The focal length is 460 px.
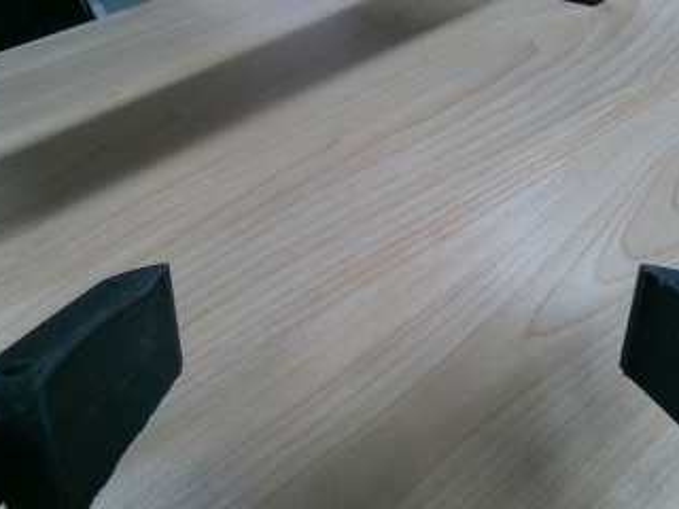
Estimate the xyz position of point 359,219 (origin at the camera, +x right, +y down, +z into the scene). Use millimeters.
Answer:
(9, -15, 195)

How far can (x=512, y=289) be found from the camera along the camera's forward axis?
157mm

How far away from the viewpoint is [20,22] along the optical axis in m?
1.464

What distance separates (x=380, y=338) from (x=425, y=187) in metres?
0.079

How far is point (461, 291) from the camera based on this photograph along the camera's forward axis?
0.161 m

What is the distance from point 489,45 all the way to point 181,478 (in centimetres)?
28.6

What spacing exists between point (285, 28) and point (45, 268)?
0.251 meters

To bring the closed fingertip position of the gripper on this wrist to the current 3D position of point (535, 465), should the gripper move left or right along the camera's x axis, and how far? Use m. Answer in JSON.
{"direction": "right", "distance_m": 0.039}

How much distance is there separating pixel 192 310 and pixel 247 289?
22mm

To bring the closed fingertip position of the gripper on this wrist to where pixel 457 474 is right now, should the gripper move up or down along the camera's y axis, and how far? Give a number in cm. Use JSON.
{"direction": "down", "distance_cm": 5.1}

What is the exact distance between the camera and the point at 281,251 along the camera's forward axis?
18.9 cm

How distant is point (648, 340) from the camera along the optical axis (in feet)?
0.260

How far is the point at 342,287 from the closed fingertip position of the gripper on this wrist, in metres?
0.059

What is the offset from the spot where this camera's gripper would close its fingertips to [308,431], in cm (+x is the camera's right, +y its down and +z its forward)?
(-2.2, 4.4, 2.2)

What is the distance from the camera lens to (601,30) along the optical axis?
28.2 centimetres

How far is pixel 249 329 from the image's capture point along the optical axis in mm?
164

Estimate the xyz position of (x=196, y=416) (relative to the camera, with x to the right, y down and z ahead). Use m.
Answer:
(-0.045, 0.051, 0.145)

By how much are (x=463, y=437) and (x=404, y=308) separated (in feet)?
0.157

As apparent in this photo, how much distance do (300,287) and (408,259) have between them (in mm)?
42

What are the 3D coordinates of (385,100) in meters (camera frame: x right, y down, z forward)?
(0.026, -0.086, 0.257)

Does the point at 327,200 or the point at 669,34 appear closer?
the point at 327,200

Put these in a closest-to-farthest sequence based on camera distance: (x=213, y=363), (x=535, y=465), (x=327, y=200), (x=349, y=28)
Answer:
(x=535, y=465), (x=213, y=363), (x=327, y=200), (x=349, y=28)

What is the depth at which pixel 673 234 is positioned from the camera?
0.162 m

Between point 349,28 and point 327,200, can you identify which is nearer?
point 327,200

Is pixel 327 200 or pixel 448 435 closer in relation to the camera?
pixel 448 435

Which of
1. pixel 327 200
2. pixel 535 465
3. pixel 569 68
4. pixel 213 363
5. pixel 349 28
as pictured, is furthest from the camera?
pixel 349 28

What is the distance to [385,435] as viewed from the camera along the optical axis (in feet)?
0.429
